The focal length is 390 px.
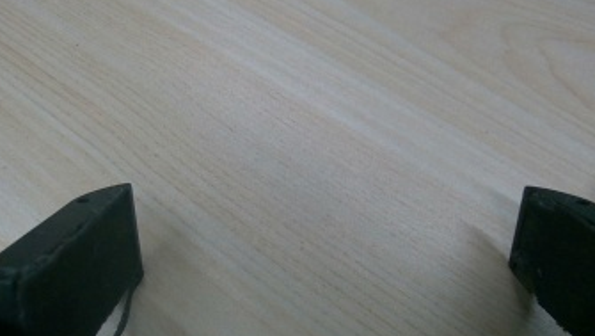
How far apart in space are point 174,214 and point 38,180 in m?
0.04

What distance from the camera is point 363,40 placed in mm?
133

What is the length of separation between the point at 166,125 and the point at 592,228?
0.10 metres

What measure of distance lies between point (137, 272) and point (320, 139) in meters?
0.06

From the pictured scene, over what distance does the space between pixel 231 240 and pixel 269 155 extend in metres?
0.03

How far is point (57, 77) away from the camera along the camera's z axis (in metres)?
0.12

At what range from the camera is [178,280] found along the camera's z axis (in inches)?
3.72

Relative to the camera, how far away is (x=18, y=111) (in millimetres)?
117

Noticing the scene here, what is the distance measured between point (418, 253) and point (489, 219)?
0.074 feet

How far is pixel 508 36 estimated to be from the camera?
13.6 centimetres

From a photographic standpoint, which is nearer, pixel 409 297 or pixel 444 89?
pixel 409 297

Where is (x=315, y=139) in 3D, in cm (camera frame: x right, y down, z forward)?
(0.5, -0.8, 11.4)

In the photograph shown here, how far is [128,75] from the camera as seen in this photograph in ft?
0.41

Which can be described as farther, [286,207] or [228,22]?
[228,22]

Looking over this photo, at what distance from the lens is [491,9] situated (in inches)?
5.56

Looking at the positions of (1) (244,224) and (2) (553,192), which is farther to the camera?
(1) (244,224)

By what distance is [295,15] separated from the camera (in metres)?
0.14

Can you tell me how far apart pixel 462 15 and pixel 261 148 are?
90mm

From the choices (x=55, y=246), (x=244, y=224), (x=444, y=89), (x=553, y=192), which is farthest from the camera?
(x=444, y=89)

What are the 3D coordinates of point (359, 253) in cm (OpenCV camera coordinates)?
(1.6, 2.2, 9.9)

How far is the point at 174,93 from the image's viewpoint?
12.1 centimetres

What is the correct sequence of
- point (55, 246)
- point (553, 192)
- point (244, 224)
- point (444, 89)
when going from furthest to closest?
point (444, 89), point (244, 224), point (553, 192), point (55, 246)

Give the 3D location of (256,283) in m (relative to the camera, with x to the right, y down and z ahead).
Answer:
(-0.010, 0.028, 0.095)
